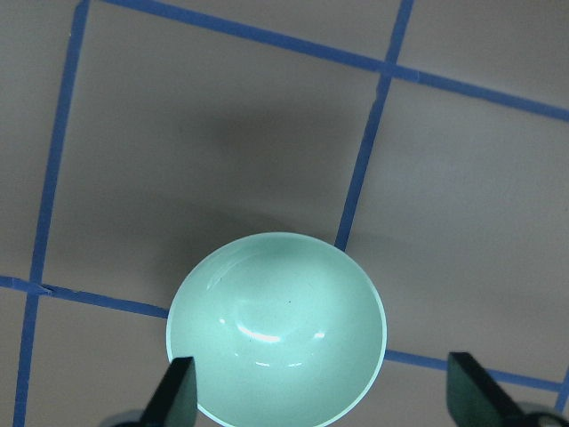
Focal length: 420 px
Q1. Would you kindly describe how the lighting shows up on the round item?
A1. Bright, glossy reflections near its centre

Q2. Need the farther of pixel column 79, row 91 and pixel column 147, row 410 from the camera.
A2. Pixel column 79, row 91

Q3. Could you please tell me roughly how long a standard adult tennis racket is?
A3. A standard adult tennis racket is about 27 inches (69 cm) long.

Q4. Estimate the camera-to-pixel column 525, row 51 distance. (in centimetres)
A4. 31.9 cm

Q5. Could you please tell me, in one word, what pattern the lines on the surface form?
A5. Grid

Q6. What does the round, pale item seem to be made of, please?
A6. Smooth, shiny plastic or ceramic

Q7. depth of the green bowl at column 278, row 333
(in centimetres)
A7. 34.2 cm

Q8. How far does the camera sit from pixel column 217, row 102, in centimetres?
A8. 31.9 cm

